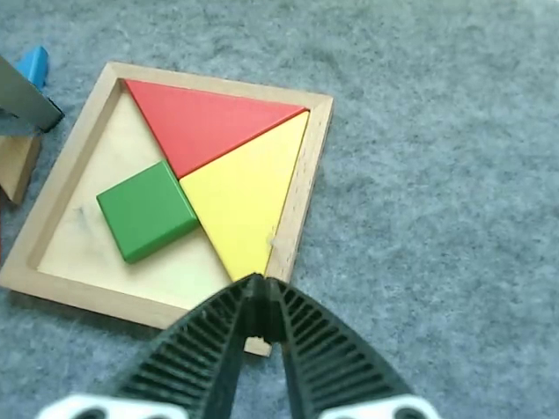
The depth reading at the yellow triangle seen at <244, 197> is 0.171 meters.
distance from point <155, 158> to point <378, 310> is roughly 0.122 meters
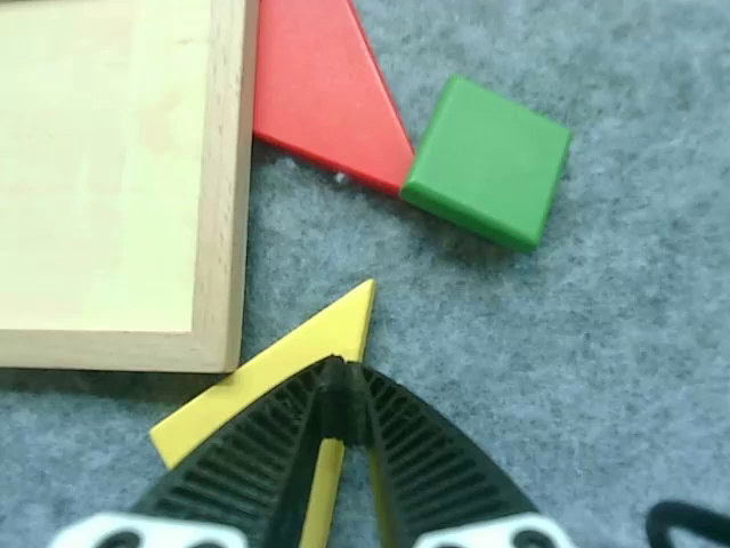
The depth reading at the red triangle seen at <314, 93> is 0.141 meters.
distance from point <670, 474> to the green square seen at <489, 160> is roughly 0.087 meters
